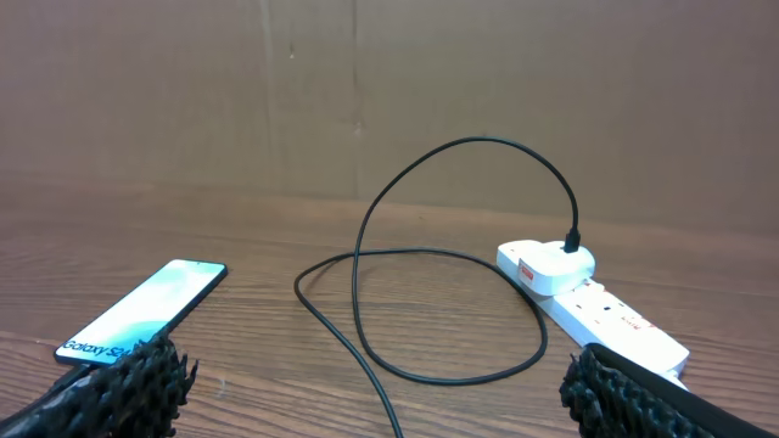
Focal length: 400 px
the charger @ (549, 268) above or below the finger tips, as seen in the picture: Above
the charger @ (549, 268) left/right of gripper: Right
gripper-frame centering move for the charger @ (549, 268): Right: 15.3 centimetres, down: 12.8 centimetres
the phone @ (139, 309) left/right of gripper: Left
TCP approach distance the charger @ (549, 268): 24.9 centimetres
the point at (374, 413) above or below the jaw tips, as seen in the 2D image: Below
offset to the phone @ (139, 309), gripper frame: Left: 24.5 centimetres, down: 17.2 centimetres, forward: 24.0 centimetres
